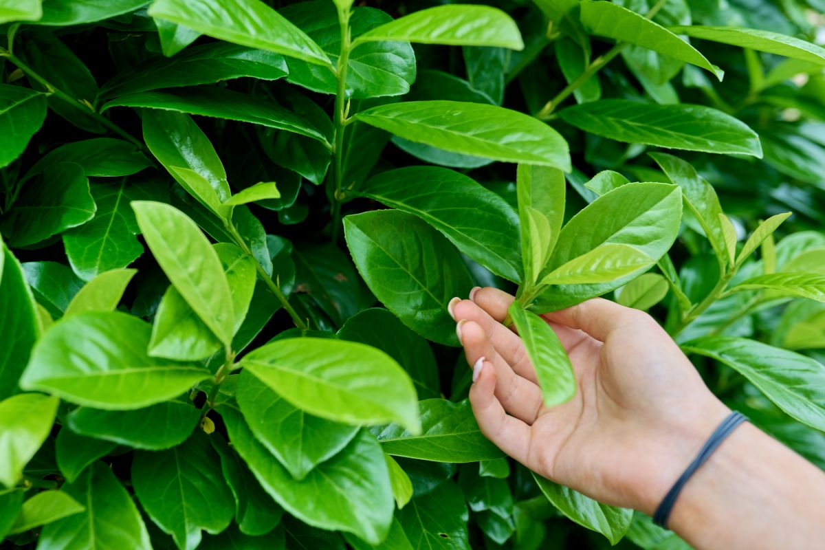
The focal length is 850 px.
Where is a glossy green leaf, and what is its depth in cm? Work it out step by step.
Location: (474, 130)
Opposite edges: (359, 112), (568, 150)
Span in the image = √((568 − 359)² + (150 − 112)²) = 212 px
Physical span ≈ 8.9 cm
Depth = focal length × physical span / span in the image = 850 × 8.9 / 212 = 35.7 cm
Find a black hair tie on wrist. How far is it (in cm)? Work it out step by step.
Location: (696, 465)
Opposite edges: (653, 522), (738, 412)
Span in the image = √((738 − 653)² + (522 − 412)²) = 139 px
Physical span ≈ 6.5 cm
Depth = focal length × physical span / span in the image = 850 × 6.5 / 139 = 39.7 cm
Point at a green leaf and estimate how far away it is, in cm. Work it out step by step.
Location: (221, 107)
Opposite edges: (100, 107), (325, 137)
Span in the image = √((325 − 100)² + (137 − 107)²) = 227 px
Physical span ≈ 10.3 cm
Depth = focal length × physical span / span in the image = 850 × 10.3 / 227 = 38.6 cm
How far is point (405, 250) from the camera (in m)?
0.42
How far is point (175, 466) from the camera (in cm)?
35.0
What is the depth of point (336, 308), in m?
0.47
